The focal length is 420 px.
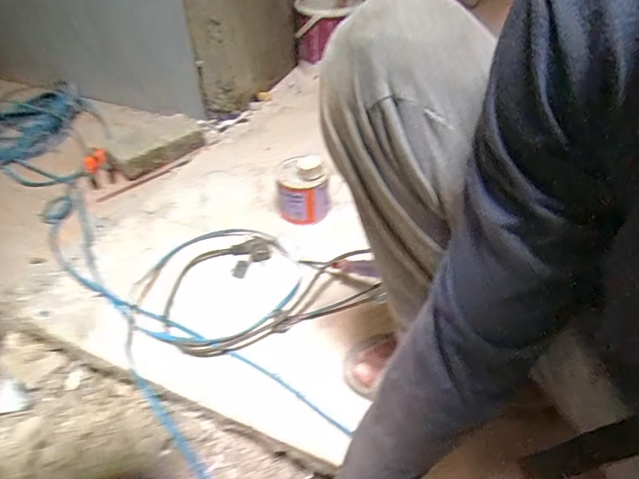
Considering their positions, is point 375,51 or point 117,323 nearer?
point 375,51

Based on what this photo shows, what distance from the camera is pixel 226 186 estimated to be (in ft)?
3.047

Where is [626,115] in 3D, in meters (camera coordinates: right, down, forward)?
(0.155, -0.063, 0.213)

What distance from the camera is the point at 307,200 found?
76.1cm

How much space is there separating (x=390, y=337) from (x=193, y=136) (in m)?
0.740

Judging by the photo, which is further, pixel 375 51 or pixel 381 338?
pixel 381 338

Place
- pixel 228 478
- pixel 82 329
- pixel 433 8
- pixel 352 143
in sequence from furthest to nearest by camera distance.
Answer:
pixel 82 329 → pixel 228 478 → pixel 352 143 → pixel 433 8

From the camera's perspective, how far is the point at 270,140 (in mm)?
1065

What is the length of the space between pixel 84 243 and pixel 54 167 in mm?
363

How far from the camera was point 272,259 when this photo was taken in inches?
29.02

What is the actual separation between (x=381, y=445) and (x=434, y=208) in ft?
0.709

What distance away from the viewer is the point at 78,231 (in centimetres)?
85.9

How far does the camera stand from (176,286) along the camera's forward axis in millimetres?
686

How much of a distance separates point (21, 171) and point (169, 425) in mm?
811

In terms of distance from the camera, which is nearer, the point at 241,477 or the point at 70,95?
the point at 241,477

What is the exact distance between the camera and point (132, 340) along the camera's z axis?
2.067 ft

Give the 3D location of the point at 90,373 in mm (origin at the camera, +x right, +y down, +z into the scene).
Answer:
(-362, 213, 668)

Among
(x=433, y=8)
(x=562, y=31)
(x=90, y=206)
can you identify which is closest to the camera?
(x=562, y=31)

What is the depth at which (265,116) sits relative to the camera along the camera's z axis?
116.7 cm

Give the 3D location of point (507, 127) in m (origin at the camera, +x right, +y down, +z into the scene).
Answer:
(0.105, -0.062, 0.234)

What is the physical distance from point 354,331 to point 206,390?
8.87 inches

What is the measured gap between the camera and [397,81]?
0.271 m

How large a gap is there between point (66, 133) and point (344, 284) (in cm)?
98.9
